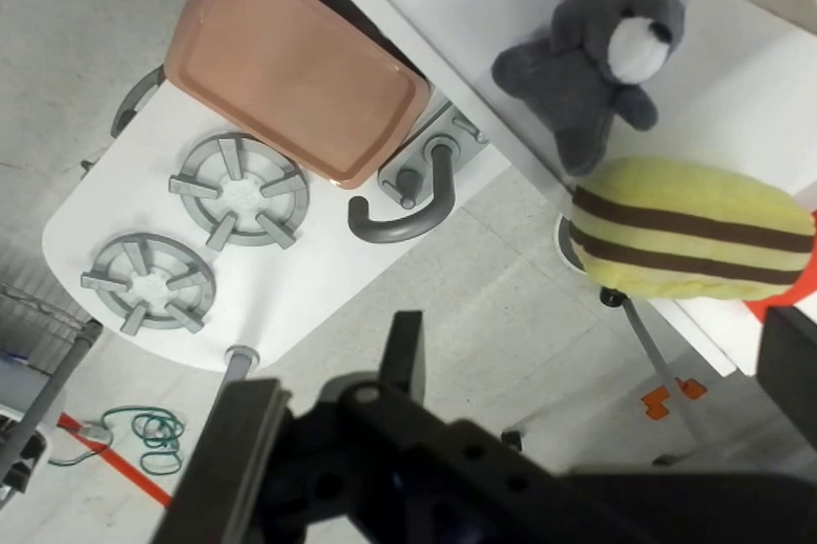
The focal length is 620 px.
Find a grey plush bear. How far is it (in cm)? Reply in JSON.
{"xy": [575, 72], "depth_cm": 20.1}
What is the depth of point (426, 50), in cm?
22.1
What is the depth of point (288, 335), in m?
0.778
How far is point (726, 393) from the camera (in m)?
1.464
